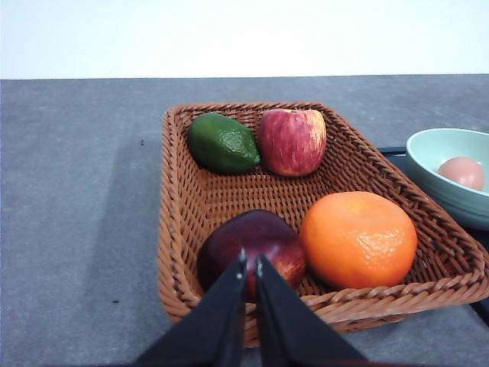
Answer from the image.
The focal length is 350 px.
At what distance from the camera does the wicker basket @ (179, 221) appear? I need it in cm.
Looks like 22.5 cm.
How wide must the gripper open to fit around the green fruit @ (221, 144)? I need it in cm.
I'd estimate 8.1 cm.
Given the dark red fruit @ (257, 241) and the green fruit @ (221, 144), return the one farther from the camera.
The green fruit.
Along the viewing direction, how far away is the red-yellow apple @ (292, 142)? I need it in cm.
The depth is 33.5 cm.
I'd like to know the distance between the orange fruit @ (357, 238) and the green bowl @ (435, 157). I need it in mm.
Estimated: 222 mm.
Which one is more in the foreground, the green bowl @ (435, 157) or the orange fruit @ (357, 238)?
The orange fruit is nearer.
